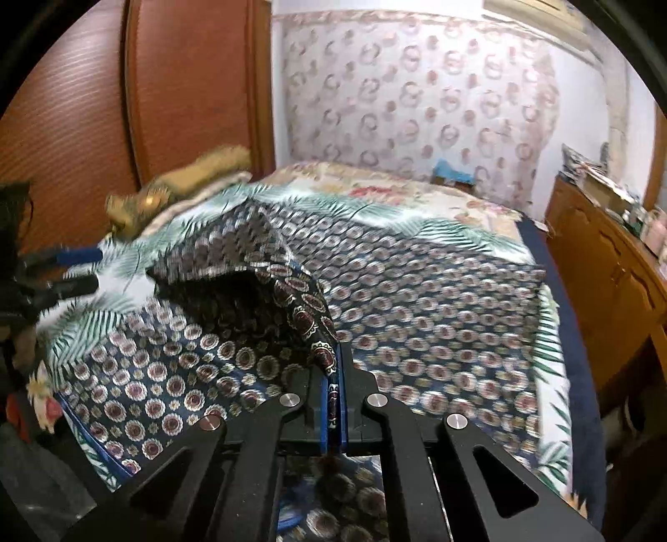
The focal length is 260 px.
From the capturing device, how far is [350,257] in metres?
0.27

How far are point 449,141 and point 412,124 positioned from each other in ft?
1.00

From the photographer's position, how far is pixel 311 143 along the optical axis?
2026 millimetres

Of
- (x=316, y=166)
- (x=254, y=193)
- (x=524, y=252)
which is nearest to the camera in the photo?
(x=524, y=252)

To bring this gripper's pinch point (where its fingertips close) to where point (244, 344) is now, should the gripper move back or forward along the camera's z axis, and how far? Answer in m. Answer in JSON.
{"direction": "forward", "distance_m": 0.033}

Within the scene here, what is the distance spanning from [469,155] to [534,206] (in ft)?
2.20

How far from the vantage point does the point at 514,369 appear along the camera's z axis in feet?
0.51

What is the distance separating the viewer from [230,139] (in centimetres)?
105.6

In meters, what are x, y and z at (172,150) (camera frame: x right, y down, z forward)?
(-0.626, -0.527, 0.780)

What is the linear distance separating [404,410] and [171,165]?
110.5 centimetres

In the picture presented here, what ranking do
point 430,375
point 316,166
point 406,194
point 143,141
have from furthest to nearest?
point 316,166
point 406,194
point 143,141
point 430,375

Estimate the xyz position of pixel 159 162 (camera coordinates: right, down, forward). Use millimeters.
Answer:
(-653, -461, 743)

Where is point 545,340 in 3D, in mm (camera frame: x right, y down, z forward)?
(191, 50, 171)

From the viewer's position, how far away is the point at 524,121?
1.20 meters

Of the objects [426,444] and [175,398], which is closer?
[426,444]

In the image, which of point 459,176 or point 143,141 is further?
point 459,176

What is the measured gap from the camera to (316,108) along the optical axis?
181.5 centimetres

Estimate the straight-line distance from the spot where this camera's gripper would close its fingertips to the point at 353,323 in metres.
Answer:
0.07

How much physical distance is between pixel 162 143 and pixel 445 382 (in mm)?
1093

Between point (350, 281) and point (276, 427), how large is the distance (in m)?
0.18

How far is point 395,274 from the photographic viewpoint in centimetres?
24.7

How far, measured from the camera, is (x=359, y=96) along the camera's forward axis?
5.362ft

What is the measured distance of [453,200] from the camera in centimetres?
113.3

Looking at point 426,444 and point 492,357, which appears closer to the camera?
point 426,444

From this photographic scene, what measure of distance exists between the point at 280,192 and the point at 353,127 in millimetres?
1783

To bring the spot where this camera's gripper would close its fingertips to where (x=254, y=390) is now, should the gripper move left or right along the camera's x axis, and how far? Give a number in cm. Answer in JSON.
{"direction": "left", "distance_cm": 4.7}

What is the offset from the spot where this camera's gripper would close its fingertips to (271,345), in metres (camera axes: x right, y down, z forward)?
(-0.039, 0.002, 0.029)
